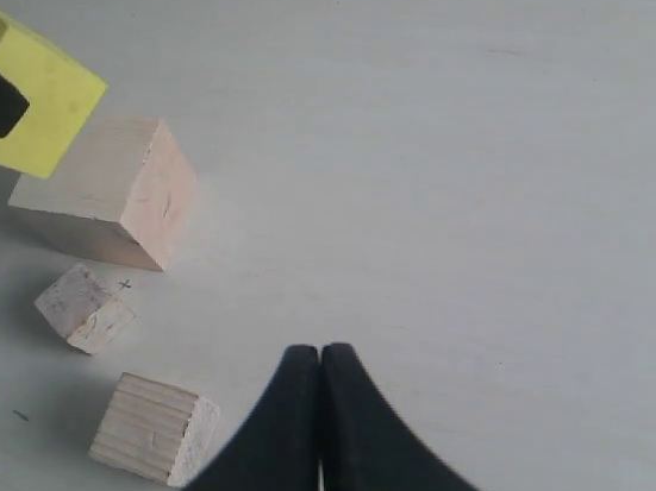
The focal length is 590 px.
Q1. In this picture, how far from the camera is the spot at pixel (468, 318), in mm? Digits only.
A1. 390

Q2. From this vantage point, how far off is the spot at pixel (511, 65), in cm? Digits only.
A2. 47.2

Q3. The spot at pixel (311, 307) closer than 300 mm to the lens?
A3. no

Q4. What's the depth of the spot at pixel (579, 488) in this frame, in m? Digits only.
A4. 0.345

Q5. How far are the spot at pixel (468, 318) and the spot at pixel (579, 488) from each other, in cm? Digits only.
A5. 11.3

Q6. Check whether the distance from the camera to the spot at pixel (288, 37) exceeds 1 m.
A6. no

